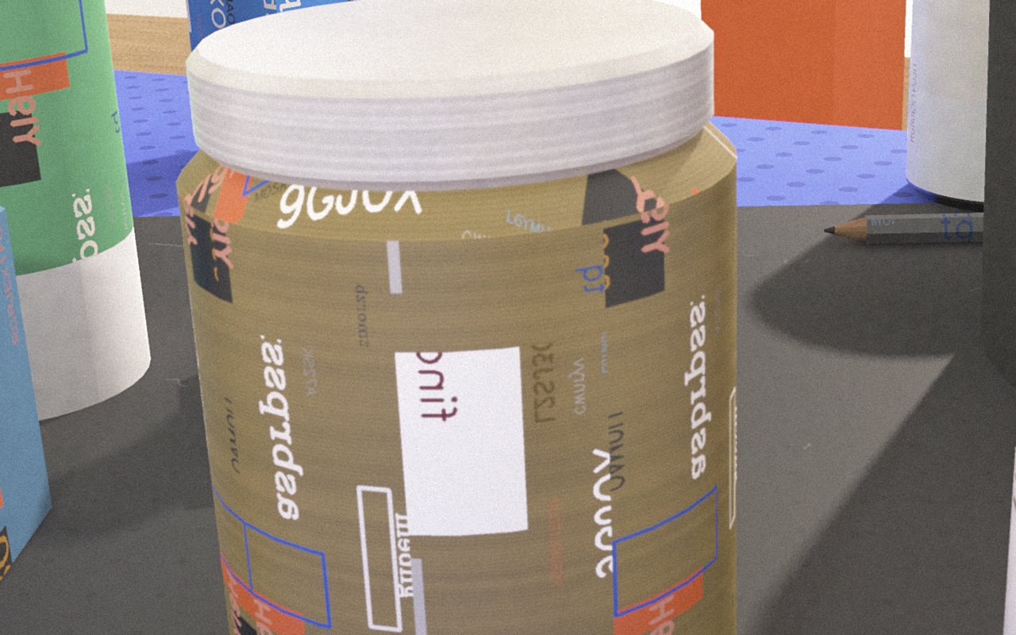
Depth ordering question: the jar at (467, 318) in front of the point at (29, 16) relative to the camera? yes
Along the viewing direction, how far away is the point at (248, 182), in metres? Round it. 0.22
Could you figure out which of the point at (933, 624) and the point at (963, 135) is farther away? point at (963, 135)
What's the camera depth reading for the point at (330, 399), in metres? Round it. 0.22
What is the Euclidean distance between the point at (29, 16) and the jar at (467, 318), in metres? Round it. 0.23
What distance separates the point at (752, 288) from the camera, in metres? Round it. 0.50
